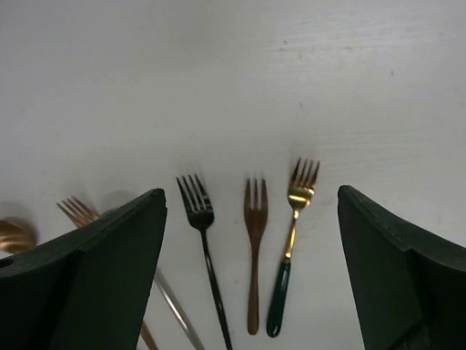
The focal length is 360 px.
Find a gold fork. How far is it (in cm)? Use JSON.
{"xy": [301, 187], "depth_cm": 34.5}
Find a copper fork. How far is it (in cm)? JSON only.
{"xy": [255, 210], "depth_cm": 35.0}
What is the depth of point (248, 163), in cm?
34.7
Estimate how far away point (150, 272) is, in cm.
12.6
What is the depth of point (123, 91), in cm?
34.2
